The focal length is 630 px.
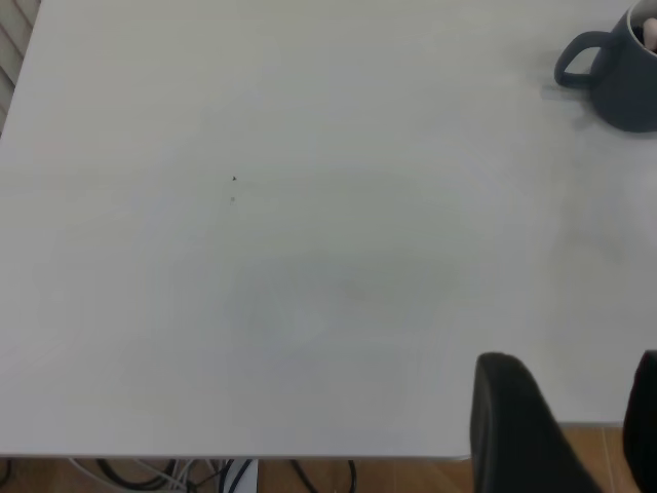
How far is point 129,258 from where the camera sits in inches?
20.10

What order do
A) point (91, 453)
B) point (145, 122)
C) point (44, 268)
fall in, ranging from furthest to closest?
1. point (145, 122)
2. point (44, 268)
3. point (91, 453)

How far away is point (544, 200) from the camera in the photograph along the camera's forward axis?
1.722 feet

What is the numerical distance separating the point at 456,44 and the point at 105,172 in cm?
34.1

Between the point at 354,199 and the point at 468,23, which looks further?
the point at 468,23

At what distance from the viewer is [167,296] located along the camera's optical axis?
0.496m

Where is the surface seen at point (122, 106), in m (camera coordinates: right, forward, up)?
(-0.193, 0.575, 0.134)

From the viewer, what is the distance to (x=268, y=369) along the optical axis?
0.470 metres

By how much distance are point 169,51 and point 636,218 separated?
0.442 m

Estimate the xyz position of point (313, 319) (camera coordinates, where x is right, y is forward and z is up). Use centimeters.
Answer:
(-1.7, 48.5, -5.1)

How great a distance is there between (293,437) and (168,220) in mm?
206

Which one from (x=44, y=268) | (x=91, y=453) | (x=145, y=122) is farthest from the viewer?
(x=145, y=122)

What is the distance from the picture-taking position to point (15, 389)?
1.536ft

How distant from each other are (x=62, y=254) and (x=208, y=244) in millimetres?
118

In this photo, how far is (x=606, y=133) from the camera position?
552mm

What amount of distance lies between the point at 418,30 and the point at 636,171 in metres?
0.237

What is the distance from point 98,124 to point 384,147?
257mm

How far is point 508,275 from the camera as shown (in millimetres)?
497

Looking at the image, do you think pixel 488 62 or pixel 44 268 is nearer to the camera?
pixel 44 268

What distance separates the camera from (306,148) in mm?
552

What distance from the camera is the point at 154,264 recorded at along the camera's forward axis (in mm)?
508

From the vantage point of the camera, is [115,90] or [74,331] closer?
[74,331]

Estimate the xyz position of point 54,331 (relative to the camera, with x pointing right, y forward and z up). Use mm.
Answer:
(-215, 486, -59)
